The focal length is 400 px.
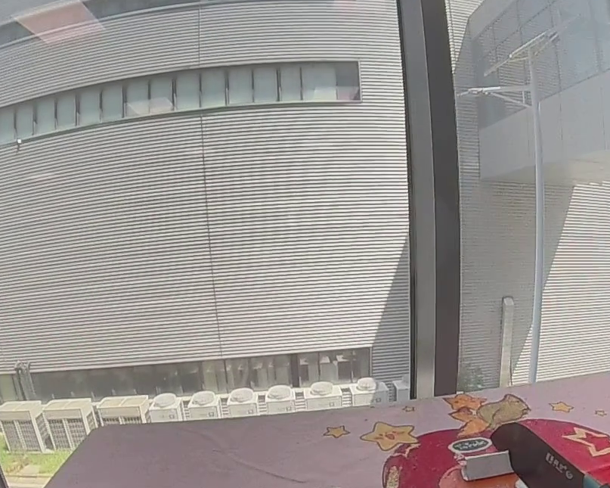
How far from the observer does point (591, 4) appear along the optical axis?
98.6 cm

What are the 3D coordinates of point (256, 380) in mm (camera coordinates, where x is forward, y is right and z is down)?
(1009, -132, 358)

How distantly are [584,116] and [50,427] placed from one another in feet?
5.949

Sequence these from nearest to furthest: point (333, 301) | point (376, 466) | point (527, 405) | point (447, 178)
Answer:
point (376, 466) → point (527, 405) → point (447, 178) → point (333, 301)

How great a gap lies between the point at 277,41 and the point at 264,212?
0.437 metres

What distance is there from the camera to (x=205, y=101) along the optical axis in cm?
97.8

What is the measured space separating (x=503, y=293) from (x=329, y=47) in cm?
78.3

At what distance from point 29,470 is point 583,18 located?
221.9 centimetres

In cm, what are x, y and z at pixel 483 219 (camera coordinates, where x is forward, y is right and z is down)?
(98.9, 46.0, -7.7)

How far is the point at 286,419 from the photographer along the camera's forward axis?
59.5 centimetres

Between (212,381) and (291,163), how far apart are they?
600mm

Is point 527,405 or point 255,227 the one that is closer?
point 527,405

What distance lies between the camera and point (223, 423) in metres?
0.587

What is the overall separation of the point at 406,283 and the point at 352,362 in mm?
256

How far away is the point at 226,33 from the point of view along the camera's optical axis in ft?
3.205

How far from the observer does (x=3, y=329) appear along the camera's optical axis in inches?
38.38

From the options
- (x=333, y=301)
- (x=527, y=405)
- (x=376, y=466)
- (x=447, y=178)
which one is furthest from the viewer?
(x=333, y=301)

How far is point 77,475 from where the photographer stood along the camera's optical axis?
437 mm

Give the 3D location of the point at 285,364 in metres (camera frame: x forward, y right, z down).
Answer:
(1.012, -0.054, 0.314)

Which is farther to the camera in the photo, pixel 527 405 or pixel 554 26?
pixel 554 26

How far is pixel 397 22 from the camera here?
3.268 feet

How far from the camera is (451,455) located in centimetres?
45.2

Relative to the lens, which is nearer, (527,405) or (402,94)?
(527,405)
